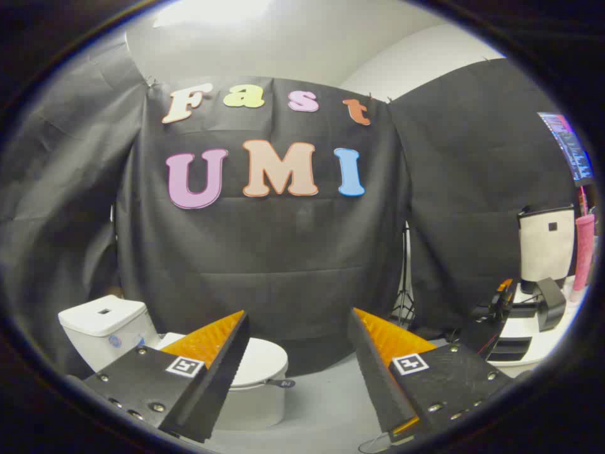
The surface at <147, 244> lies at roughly 788 millimetres from the camera.
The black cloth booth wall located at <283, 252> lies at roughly 958 millimetres from the camera.
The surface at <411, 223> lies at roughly 1168 millimetres from the camera.
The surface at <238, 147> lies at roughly 930 millimetres from the camera.
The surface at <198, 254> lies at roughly 859 millimetres from the camera.
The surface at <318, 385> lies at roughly 746 millimetres from the camera.
